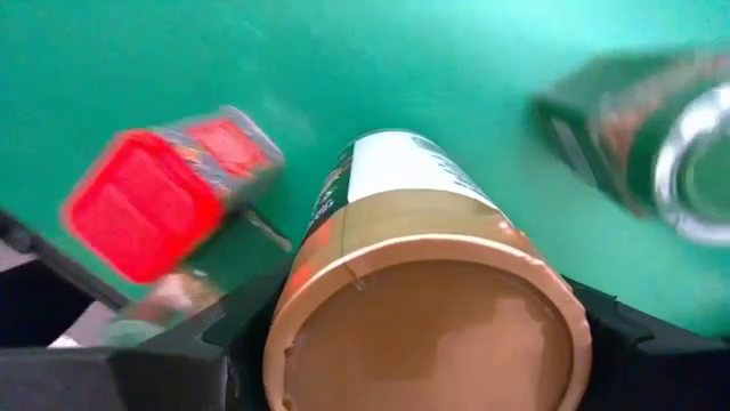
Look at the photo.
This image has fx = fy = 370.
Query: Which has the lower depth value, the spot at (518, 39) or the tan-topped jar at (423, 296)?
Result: Pretty sure it's the tan-topped jar at (423, 296).
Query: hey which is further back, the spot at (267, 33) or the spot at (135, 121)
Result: Looks like the spot at (135, 121).
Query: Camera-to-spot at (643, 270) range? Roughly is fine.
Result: 217 mm, roughly.
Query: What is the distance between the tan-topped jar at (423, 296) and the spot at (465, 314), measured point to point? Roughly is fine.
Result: Approximately 8 mm.
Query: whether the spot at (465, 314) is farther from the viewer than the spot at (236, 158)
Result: no
